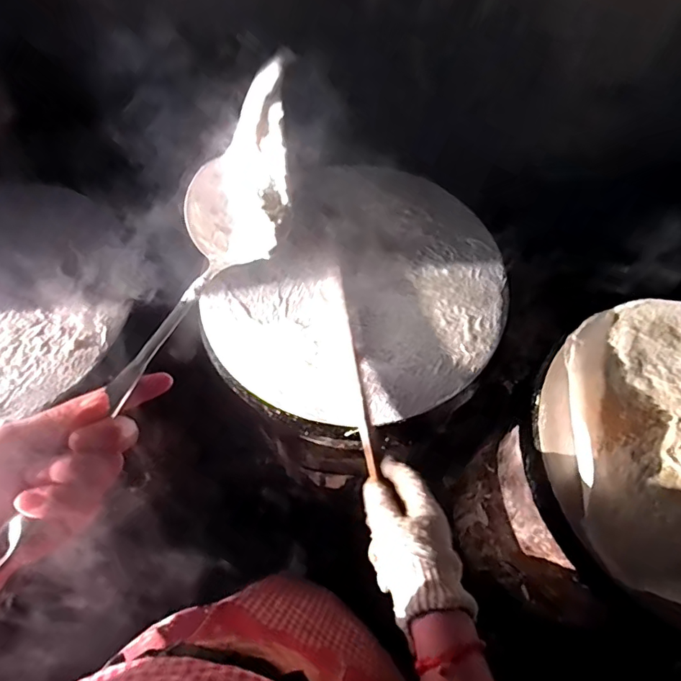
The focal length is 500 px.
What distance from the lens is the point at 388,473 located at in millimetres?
499

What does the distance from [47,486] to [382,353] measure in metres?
0.38

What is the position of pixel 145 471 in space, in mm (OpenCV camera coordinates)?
(-334, 225, 859)

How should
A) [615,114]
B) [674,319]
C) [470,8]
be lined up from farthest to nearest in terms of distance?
[615,114] → [470,8] → [674,319]

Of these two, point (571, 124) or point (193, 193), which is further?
point (571, 124)

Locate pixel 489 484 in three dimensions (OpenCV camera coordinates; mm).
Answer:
(234, 227, 786)

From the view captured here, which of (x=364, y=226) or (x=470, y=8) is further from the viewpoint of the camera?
(x=470, y=8)

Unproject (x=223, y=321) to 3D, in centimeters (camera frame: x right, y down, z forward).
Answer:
(-14.5, -2.4, 62.0)

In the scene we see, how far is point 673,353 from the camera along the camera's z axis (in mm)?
613

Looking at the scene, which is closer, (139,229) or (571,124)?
(139,229)

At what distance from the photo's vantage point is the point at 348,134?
1138mm

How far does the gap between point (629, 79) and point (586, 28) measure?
188mm

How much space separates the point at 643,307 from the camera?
64.7 cm

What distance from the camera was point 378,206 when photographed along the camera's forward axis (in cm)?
70.5

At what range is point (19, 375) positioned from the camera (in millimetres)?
588

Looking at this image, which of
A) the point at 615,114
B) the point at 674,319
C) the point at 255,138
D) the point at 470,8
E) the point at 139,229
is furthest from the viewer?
the point at 615,114

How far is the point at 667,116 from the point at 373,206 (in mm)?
993

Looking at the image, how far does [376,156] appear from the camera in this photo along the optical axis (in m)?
1.21

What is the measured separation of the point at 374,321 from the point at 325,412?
0.13 metres

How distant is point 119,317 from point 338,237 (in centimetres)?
29.9

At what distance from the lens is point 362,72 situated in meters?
1.04

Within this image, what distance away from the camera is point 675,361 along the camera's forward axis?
60.6 centimetres

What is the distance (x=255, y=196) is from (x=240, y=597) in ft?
1.45
